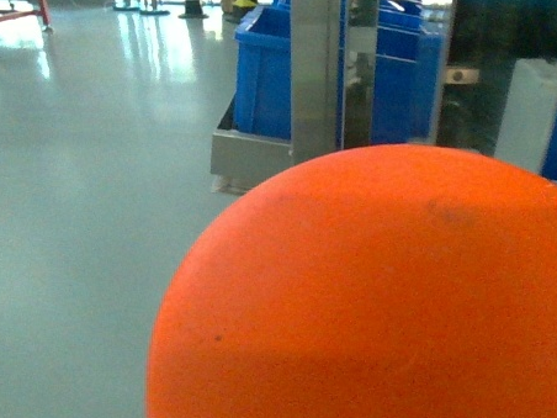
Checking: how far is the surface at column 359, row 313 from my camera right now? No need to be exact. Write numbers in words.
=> six centimetres
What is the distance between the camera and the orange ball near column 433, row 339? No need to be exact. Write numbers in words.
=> six centimetres
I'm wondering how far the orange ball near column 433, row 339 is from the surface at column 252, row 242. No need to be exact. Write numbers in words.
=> three centimetres
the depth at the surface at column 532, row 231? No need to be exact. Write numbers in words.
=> seven centimetres
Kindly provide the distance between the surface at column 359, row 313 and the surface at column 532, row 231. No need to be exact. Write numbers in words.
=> three centimetres
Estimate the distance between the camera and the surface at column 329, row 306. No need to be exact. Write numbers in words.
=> six centimetres
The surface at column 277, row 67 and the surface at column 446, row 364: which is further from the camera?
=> the surface at column 277, row 67
